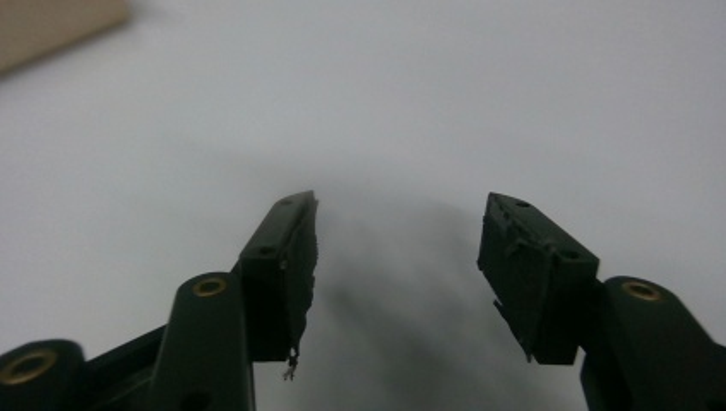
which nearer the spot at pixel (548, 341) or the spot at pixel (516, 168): the spot at pixel (548, 341)
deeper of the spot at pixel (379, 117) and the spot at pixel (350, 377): the spot at pixel (379, 117)
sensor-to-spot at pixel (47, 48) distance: 179mm
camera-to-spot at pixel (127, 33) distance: 188mm
